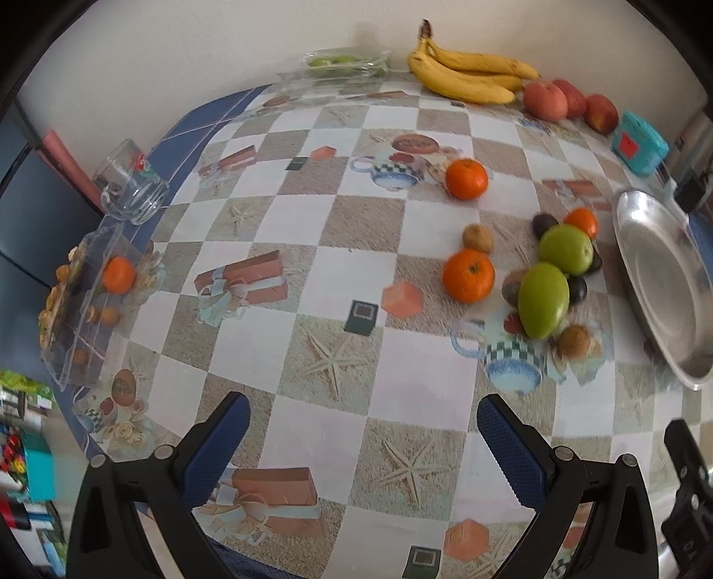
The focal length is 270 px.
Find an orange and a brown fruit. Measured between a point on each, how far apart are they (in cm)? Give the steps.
Orange: at (469, 274), depth ≈ 16.7 cm
Brown fruit: at (476, 236), depth ≈ 18.4 cm
Gap across the image ≈ 3.5 cm
Depth gap = 18.4 - 16.7 = 1.7 cm
Distance = √(gap across the image² + depth gap²) = √(3.5² + 1.7²) = 3.9 cm
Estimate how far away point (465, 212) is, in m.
0.218
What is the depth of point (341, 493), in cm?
15.0
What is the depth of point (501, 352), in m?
0.171
